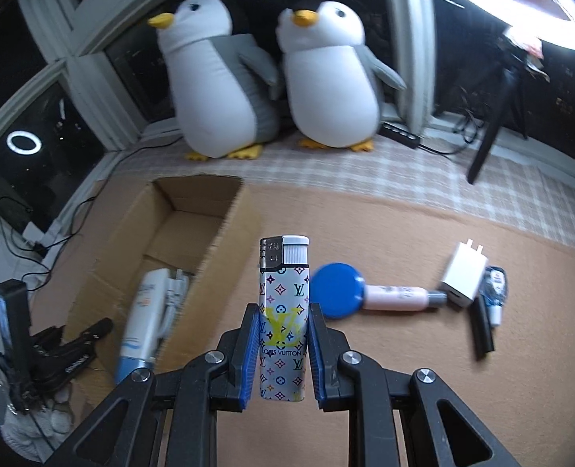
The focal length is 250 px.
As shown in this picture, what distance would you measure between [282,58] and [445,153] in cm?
26.4

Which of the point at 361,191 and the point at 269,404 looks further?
the point at 361,191

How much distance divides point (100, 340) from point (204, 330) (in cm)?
18.9

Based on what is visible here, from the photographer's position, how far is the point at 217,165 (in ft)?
1.261

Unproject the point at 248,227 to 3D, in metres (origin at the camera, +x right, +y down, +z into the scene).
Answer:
(-0.038, -0.006, 0.243)

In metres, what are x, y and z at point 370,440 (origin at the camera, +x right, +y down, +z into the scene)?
(0.020, 0.049, 0.040)

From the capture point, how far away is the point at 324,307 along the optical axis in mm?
199

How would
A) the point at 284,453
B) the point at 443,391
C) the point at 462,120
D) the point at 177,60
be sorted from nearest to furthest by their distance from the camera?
the point at 443,391 < the point at 284,453 < the point at 177,60 < the point at 462,120

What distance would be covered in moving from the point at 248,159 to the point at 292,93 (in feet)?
0.424

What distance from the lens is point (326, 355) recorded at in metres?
0.078

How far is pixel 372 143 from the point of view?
32.8 cm

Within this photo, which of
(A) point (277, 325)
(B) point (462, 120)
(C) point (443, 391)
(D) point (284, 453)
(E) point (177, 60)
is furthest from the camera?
(B) point (462, 120)

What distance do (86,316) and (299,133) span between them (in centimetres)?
41.6

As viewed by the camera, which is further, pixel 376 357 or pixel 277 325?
pixel 376 357

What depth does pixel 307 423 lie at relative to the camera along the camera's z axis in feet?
0.508

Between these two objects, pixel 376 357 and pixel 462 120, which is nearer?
pixel 376 357

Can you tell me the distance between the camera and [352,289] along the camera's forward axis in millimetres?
201

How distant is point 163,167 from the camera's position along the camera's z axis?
0.439m

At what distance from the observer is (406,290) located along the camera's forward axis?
0.183m

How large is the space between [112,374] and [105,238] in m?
0.257

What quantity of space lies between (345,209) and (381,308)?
121 mm

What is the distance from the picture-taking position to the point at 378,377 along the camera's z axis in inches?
2.51

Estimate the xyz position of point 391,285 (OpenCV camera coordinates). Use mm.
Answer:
(96, 47, 207)
